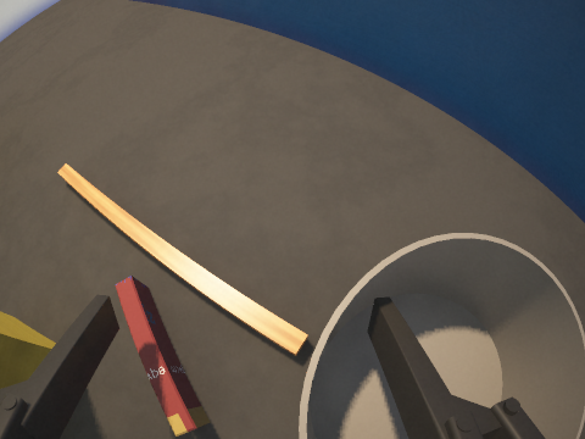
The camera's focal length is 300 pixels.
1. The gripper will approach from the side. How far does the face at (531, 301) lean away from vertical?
Roughly 1 degree.
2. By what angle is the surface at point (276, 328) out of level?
Roughly 0 degrees.
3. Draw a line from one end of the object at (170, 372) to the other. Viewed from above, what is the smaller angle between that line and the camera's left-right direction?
Roughly 58 degrees.
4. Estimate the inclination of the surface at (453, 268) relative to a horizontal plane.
Roughly 88 degrees.
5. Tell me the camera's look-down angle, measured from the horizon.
Roughly 60 degrees.
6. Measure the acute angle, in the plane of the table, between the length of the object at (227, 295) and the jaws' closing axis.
Roughly 34 degrees.
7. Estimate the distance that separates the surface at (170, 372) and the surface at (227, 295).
Roughly 4 centimetres.
